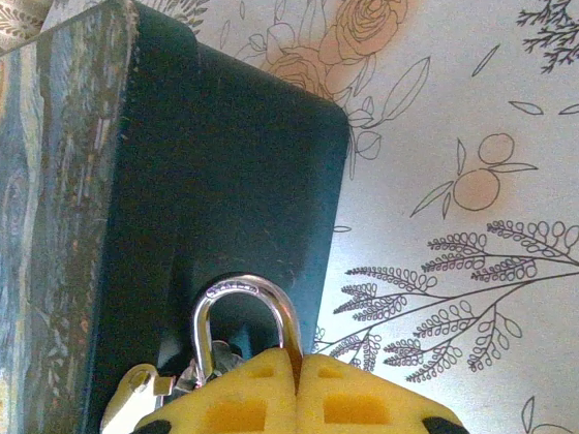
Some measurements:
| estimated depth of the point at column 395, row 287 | 4.6 inches |
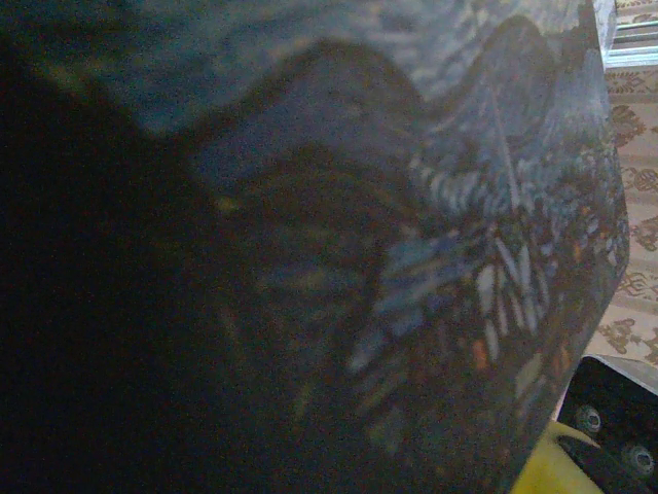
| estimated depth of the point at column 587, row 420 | 5.2 inches |
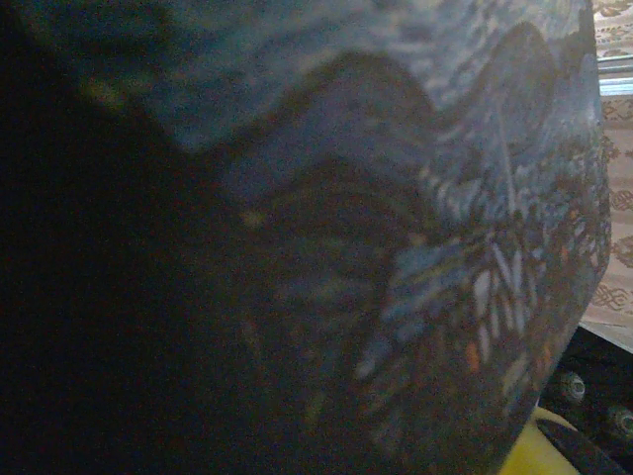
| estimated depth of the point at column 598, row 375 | 4.6 inches |
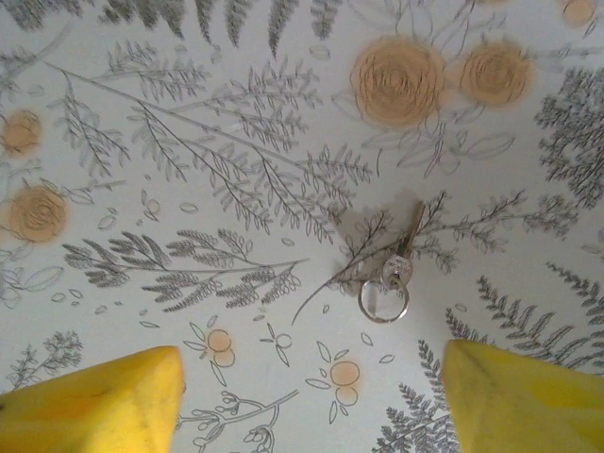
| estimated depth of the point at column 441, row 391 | 6.3 inches |
